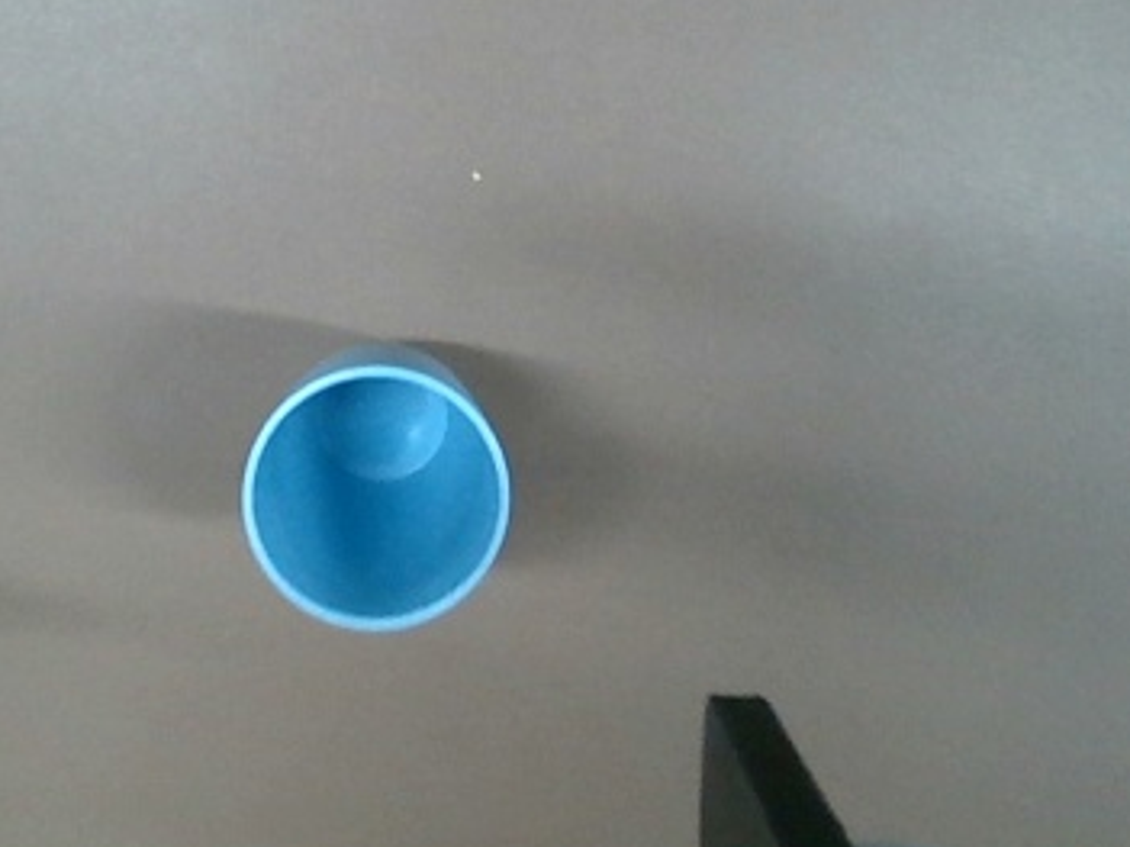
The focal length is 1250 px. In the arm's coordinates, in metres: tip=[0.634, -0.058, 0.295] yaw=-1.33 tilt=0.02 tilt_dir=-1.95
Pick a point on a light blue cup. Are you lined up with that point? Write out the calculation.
Light blue cup: at (375, 487)
Where the gripper would land: (376, 379)
Gap right in the picture ≈ -0.002 m
Gap up in the picture ≈ -0.041 m
Picture right, in the arm's axes = (cos(yaw), sin(yaw)) = (cos(-1.33), sin(-1.33)) = (0.238, -0.971)
Picture up, in the arm's axes = (-sin(yaw), cos(yaw)) = (0.971, 0.238)
Move = gap right * picture right + gap up * picture up = -0.002 * (0.238, -0.971) + (-0.041) * (0.971, 0.238) = (-0.040, -0.008) m
Goal = tip + move = (0.634, -0.058) + (-0.040, -0.008) = (0.594, -0.066) m
Length of the move = sqrt((-0.040)^2 + (-0.008)^2) = 0.041 m
Lined up (within 0.02 m)? 0.041 >= 0.02, so no
